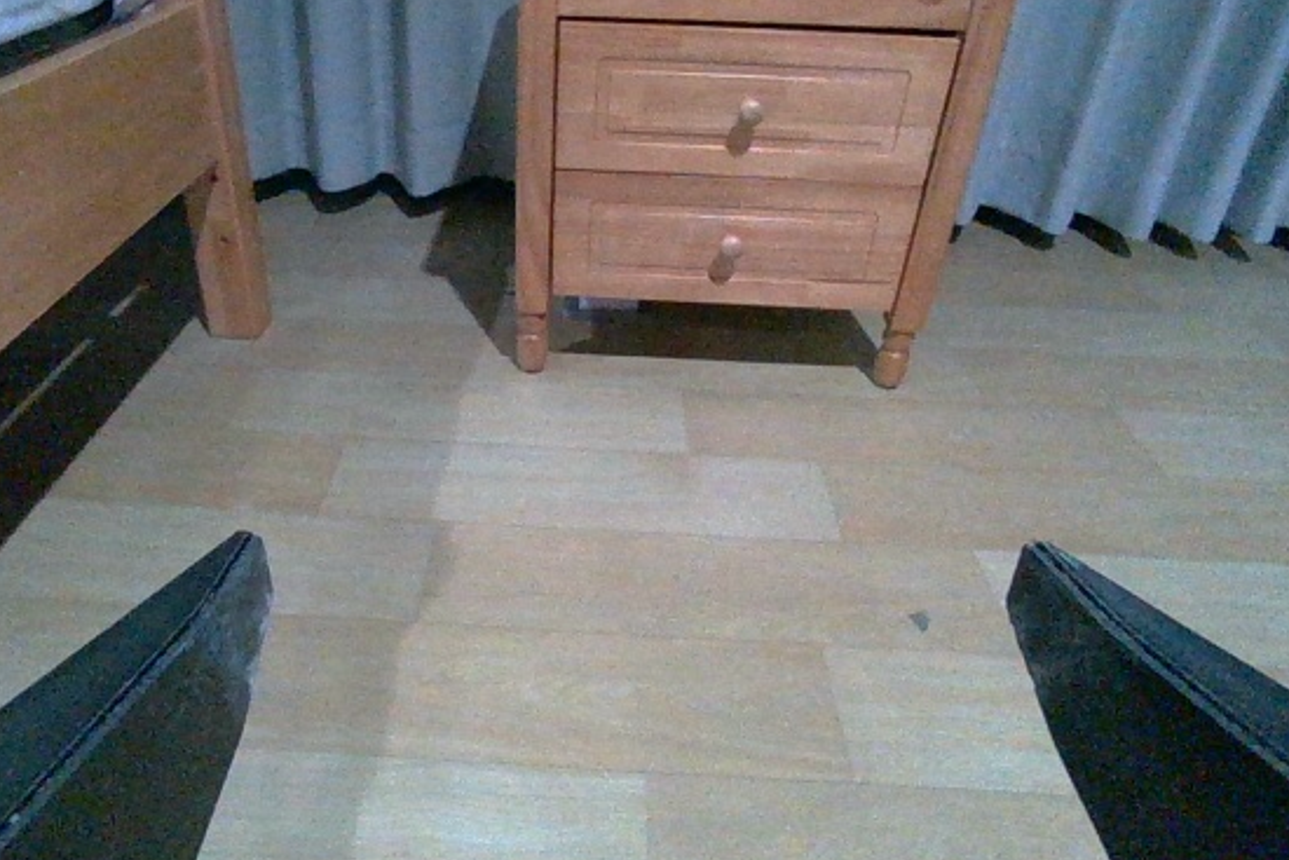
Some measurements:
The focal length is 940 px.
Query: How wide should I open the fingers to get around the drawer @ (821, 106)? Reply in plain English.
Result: The width of the drawer @ (821, 106) is 13.6 cm.
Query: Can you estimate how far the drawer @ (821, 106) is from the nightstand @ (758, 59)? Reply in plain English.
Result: Going straight from the nightstand @ (758, 59) to the drawer @ (821, 106) covers 7.7 cm.
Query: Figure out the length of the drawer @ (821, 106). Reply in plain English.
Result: The maximum extent of the drawer @ (821, 106) is roughly 36.3 cm.
